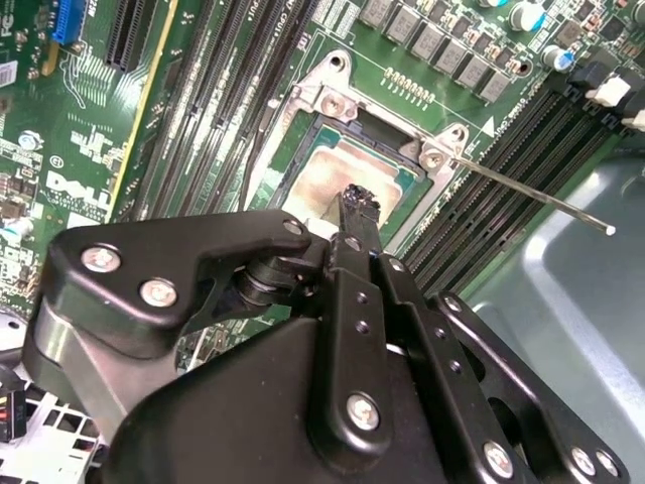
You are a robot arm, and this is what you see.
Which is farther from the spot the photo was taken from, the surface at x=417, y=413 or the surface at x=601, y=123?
surface at x=601, y=123

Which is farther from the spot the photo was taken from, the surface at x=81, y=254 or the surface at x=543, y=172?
surface at x=543, y=172

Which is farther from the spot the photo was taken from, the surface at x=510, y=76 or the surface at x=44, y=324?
surface at x=510, y=76

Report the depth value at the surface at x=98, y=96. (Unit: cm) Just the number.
14.8

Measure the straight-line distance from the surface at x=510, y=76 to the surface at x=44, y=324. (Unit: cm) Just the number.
16.2

